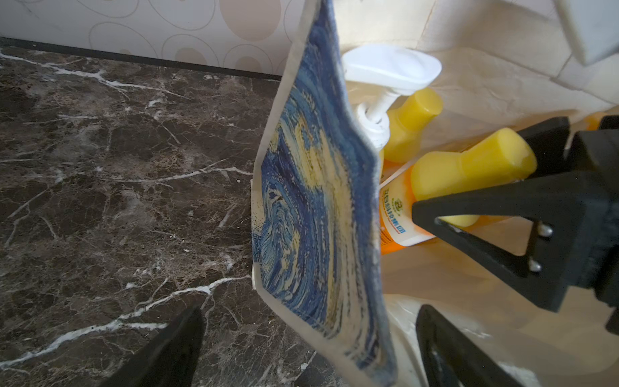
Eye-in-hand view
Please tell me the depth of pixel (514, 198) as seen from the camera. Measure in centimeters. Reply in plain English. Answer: The camera sees pixel (514, 198) at a depth of 10.7 centimeters.
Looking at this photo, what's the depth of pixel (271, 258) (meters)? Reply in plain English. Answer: From the lens, pixel (271, 258) is about 0.229 meters away.
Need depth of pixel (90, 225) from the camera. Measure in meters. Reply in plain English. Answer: The range from the camera to pixel (90, 225) is 0.290 meters.
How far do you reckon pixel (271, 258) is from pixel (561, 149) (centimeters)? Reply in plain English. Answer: The distance separating pixel (271, 258) and pixel (561, 149) is roughly 23.1 centimeters.
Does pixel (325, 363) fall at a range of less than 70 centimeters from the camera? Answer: yep
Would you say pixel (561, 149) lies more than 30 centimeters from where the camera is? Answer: nope
